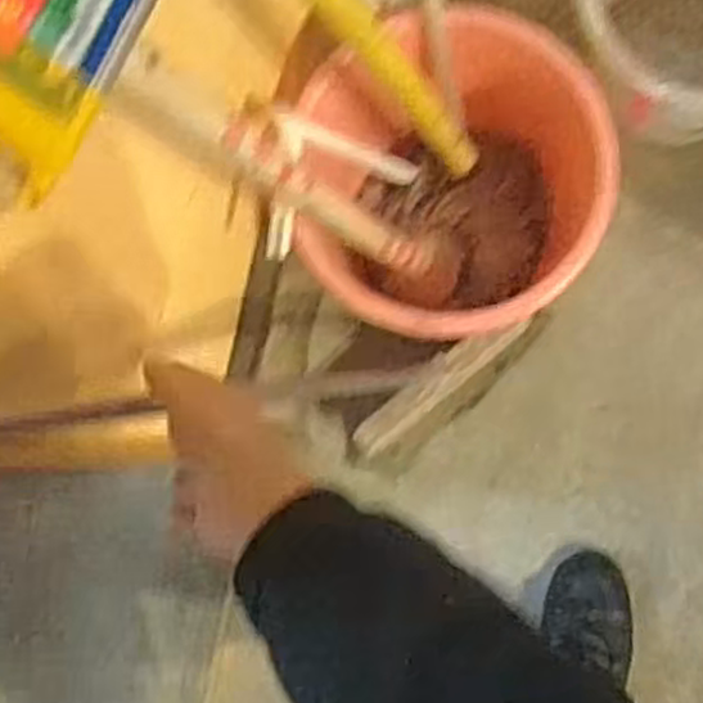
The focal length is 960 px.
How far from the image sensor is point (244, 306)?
1.010 metres

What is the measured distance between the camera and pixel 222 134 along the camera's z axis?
0.554 m

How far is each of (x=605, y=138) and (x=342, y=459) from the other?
1.650ft

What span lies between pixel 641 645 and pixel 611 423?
26.5 cm

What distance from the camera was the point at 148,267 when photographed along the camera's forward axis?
29.81 inches

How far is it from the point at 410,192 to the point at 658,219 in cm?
29.7

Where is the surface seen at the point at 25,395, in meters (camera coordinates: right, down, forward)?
(-0.206, 0.027, 0.618)

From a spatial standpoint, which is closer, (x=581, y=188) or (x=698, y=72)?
(x=581, y=188)

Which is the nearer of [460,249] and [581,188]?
[581,188]

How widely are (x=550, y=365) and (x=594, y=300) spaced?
0.096 m

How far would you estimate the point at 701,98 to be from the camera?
98.6cm

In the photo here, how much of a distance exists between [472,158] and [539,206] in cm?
9.6

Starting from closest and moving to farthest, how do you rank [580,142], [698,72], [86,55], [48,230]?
[86,55] → [48,230] → [580,142] → [698,72]

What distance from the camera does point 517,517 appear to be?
1178 mm

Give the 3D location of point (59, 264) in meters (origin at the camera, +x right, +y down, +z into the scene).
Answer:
(-0.186, -0.056, 0.621)

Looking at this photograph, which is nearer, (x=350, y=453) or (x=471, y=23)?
(x=471, y=23)

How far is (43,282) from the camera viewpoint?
606 mm

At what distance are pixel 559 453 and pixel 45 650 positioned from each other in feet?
2.135

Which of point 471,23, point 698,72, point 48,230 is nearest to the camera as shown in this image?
point 48,230

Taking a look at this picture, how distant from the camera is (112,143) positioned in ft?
2.102

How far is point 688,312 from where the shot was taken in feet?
3.752

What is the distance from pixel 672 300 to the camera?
1.142 metres

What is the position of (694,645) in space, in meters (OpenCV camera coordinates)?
(0.402, 0.344, 1.121)
